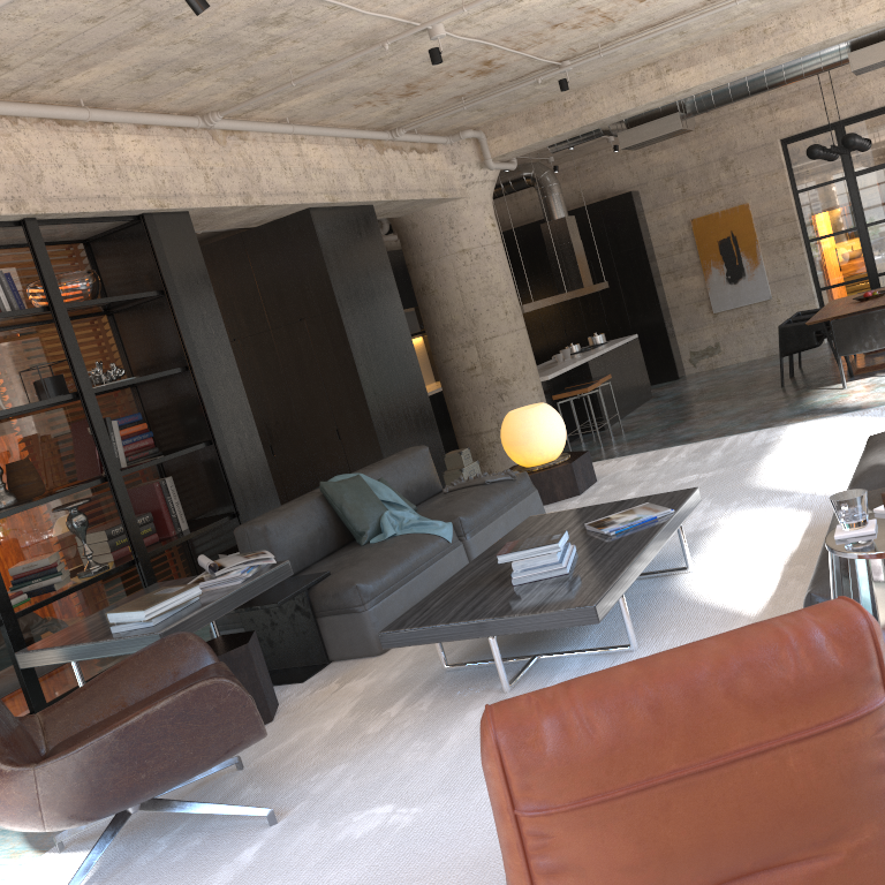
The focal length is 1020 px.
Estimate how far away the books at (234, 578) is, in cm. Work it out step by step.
Edge pixels: (202, 589), (269, 565)
True size ≈ 30.8 cm
Size in pixels = sqrt((269 - 202)^2 + (589 - 565)^2) = 71 px
Distance from the camera = focal length * true size / size in pixels = 1020 * 30.8 / 71 = 442.5 cm
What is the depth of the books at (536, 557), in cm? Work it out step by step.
Edge pixels: (497, 562), (574, 546)
True size ≈ 31.4 cm
Size in pixels = sqrt((574 - 497)^2 + (562 - 546)^2) = 79 px
Distance from the camera = focal length * true size / size in pixels = 1020 * 31.4 / 79 = 405.4 cm
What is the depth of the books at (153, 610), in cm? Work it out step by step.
Edge pixels: (110, 627), (200, 588)
True size ≈ 38.8 cm
Size in pixels = sqrt((200 - 110)^2 + (627 - 588)^2) = 98 px
Distance from the camera = focal length * true size / size in pixels = 1020 * 38.8 / 98 = 403.8 cm
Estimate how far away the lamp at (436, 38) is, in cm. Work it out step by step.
Edge pixels: (436, 24), (438, 65)
True size ≈ 26.1 cm
Size in pixels = sqrt((438 - 436)^2 + (65 - 24)^2) = 41 px
Distance from the camera = focal length * true size / size in pixels = 1020 * 26.1 / 41 = 649.3 cm
